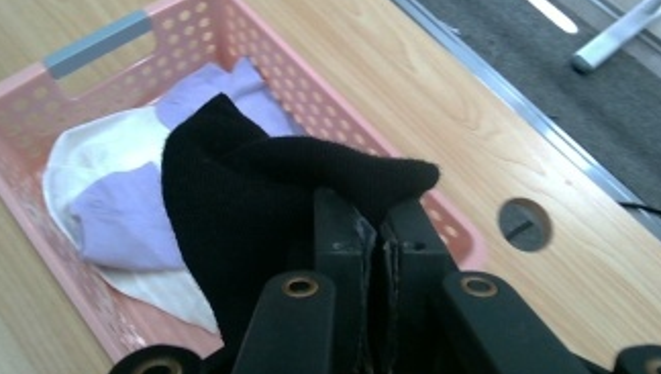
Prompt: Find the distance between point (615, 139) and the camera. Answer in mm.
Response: 1168 millimeters

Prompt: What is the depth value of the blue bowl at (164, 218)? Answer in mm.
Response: This image doesn't seem to have a blue bowl in it.

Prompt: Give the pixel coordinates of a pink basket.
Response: (15, 99)

